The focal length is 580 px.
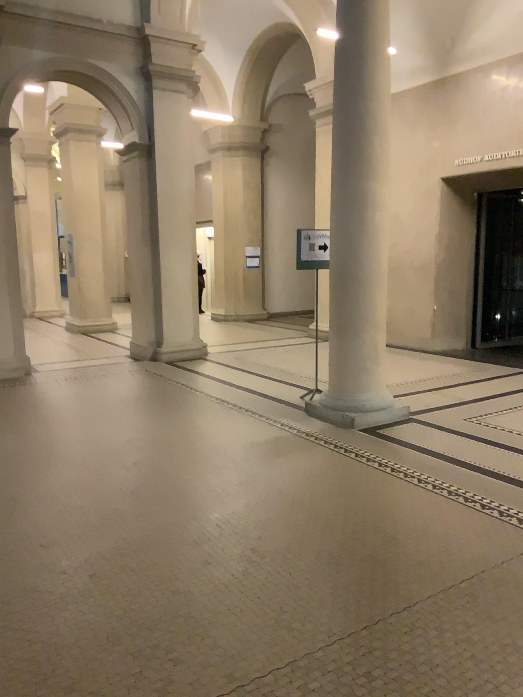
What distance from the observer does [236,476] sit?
4.01m

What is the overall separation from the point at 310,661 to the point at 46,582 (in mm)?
1315

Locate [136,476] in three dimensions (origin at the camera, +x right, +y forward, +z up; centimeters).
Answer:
(-86, 400, -94)

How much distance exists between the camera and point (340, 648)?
89.4 inches

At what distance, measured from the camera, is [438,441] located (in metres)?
4.70

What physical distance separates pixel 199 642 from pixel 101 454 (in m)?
2.33

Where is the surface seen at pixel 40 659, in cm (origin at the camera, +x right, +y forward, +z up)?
(-85, 223, -123)

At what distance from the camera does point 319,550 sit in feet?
9.83

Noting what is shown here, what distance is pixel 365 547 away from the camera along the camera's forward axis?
302 centimetres

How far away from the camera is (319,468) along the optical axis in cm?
416

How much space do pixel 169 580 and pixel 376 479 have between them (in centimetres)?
173

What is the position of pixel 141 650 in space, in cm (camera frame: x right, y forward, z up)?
(-46, 226, -121)

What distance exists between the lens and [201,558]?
115 inches

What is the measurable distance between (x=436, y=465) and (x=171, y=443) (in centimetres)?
204

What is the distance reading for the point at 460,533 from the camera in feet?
10.4

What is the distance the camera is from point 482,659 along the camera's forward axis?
2.21 m
